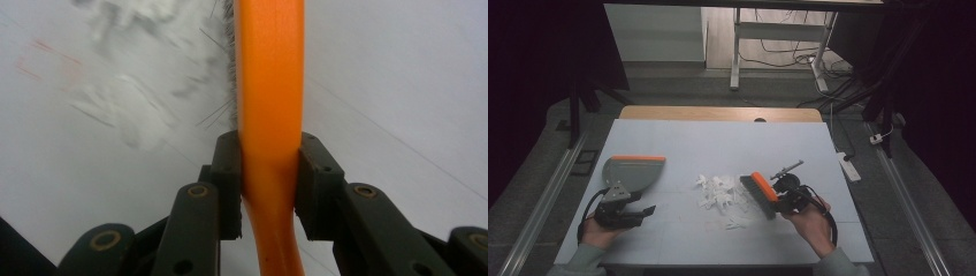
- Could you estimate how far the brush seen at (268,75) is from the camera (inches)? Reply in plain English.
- The distance between the camera and the brush seen at (268,75) comes out to 3.3 in.
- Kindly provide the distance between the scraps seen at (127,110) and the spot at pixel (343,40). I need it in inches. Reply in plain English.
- As the crow flies, the scraps seen at (127,110) to the spot at pixel (343,40) is 6.0 in.
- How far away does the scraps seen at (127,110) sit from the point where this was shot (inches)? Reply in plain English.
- The photo places the scraps seen at (127,110) at a depth of 6.7 in.
